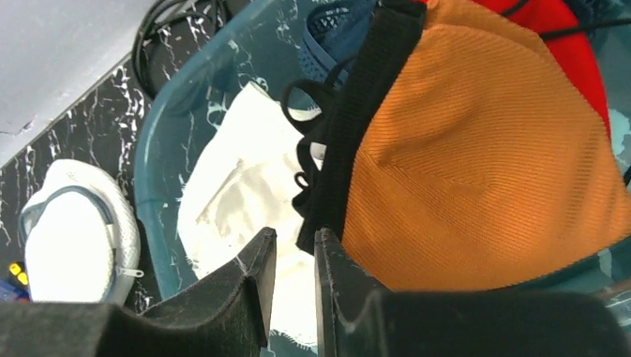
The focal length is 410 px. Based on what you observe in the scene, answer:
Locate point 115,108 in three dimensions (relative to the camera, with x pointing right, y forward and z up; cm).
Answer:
(-23.8, 48.3, 8.4)

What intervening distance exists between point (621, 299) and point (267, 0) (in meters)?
0.25

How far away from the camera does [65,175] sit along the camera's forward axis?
437 millimetres

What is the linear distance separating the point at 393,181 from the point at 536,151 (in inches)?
2.40

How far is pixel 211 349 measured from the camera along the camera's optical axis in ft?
0.20

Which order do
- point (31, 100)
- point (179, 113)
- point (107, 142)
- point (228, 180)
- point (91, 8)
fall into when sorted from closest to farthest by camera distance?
point (228, 180)
point (179, 113)
point (91, 8)
point (107, 142)
point (31, 100)

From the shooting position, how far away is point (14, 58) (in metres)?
0.47

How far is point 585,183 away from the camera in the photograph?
0.561 feet

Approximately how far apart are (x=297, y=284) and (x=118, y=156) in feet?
1.03

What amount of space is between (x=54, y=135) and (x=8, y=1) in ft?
0.62

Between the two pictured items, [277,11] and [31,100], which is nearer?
[277,11]

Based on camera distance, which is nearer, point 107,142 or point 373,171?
point 373,171

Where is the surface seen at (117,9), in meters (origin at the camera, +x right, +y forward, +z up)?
(-0.222, 0.456, 0.189)

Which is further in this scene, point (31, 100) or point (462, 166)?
point (31, 100)

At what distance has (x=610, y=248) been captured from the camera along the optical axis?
22.3 centimetres

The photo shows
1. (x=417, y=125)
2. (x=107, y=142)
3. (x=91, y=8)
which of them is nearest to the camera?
(x=417, y=125)

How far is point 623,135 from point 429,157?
0.452ft

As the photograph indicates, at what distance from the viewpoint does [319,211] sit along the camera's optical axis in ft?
0.58

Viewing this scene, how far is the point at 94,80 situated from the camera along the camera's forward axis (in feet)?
1.69

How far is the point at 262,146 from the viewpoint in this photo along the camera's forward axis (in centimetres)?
26.5

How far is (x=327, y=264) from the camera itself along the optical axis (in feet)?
0.34

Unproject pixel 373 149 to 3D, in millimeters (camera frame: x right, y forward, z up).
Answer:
(24, 167, 12)

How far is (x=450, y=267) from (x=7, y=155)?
676 mm
